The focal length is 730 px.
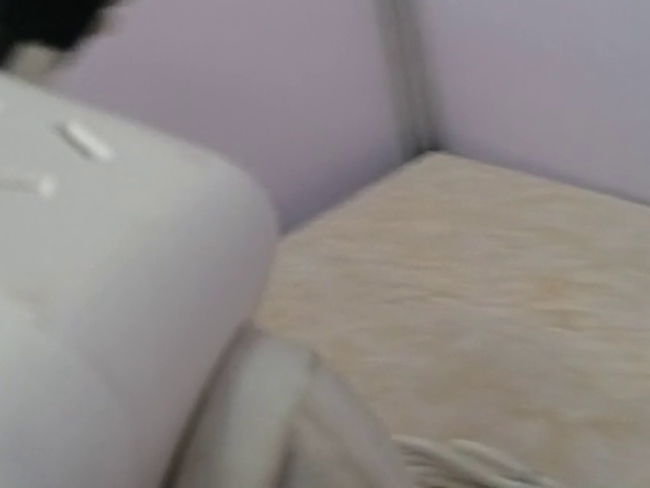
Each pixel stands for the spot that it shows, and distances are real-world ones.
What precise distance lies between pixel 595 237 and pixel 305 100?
1.166 feet

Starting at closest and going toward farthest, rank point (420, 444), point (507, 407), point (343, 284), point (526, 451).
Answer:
point (420, 444) < point (526, 451) < point (507, 407) < point (343, 284)

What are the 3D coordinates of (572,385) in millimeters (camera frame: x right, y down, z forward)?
(178, 102, 505)

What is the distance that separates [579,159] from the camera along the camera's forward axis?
2.424 feet

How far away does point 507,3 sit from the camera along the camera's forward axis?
0.720 meters

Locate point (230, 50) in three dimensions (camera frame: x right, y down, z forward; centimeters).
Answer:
(-9.9, -20.2, 74.4)

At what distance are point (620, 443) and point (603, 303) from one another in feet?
0.508

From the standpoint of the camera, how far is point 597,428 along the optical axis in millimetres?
464

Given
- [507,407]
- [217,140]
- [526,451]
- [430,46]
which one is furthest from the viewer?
[430,46]

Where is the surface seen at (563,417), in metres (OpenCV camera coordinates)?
(0.164, 0.120, 0.482)

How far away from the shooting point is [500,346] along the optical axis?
1.842ft

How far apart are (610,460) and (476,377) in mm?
126

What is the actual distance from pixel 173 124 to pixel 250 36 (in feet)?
0.415

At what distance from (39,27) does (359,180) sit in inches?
29.21

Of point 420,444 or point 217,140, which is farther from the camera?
point 217,140

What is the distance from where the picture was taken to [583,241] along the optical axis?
25.82 inches

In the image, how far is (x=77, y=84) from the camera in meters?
0.657

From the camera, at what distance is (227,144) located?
0.774 m

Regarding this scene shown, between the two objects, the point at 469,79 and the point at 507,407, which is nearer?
the point at 507,407

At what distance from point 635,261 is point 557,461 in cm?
23.8

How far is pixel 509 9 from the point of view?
723mm

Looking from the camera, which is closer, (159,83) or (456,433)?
(456,433)

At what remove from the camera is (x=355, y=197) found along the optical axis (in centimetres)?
84.3
